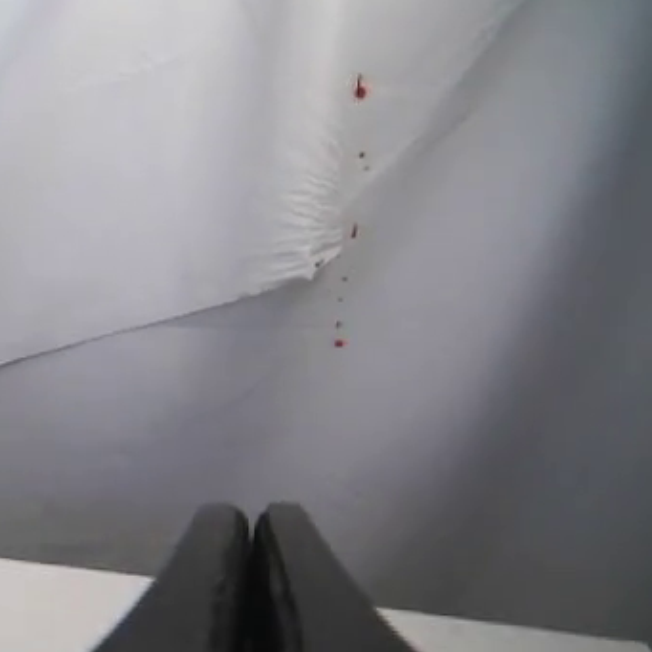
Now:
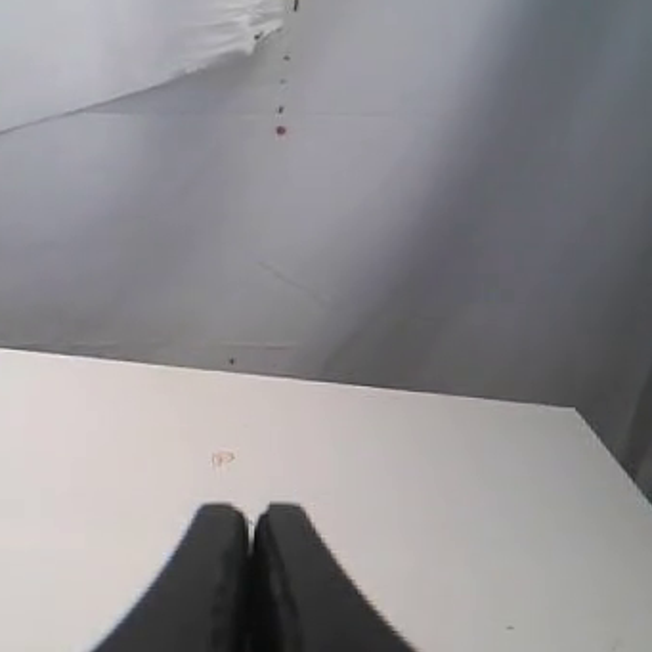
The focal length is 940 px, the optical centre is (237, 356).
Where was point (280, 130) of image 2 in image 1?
[338, 344]
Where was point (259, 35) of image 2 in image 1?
[319, 263]
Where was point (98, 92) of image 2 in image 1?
[167, 309]
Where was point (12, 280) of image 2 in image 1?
[76, 482]
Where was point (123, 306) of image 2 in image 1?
[182, 510]
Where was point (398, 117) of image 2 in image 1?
[454, 334]
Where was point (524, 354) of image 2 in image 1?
[591, 570]
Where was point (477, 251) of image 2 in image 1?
[537, 464]
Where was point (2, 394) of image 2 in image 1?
[61, 620]
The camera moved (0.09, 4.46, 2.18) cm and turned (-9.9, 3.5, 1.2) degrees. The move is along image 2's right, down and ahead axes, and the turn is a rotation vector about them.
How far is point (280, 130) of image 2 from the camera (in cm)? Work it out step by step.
Match in image 1: (338, 344)
Lens distortion: small
With the camera's turn undone = (338, 344) rotated by (9.9, -3.5, -1.2) degrees = (279, 178)
Shift in y = 178 − 130 = 48 px
Pixels from centre = 178 − 356 = -178 px
Depth = (focal length × move down − pixels from centre × move ahead) ÷ shift = (940 × 4.46 − (-178) × 2.18) ÷ 48 = (4192.4 − (-388.04)) ÷ 48 = 4580.44 ÷ 48 = 95.4 cm
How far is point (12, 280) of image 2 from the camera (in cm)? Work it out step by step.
Match in image 1: (76, 482)
Lens distortion: small
With the camera's turn undone = (76, 482) rotated by (9.9, -3.5, -1.2) degrees = (19, 323)
Shift in y = 323 − 280 = 43 px
Pixels from centre = 323 − 356 = -33 px
Depth = (focal length × move down − pixels from centre × move ahead) ÷ shift = (940 × 4.46 − (-33) × 2.18) ÷ 43 = (4192.4 − (-71.94)) ÷ 43 = 4264.34 ÷ 43 = 99.2 cm
